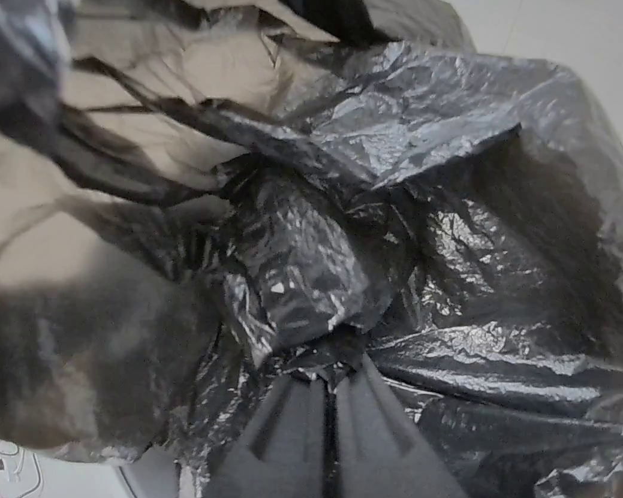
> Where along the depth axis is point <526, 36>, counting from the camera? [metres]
about 0.315 m
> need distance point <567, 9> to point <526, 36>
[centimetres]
about 10.2 cm
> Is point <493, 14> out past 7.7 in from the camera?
yes
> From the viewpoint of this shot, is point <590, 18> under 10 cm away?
no
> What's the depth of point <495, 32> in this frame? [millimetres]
about 336 mm
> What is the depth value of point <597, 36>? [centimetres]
about 26.5 cm
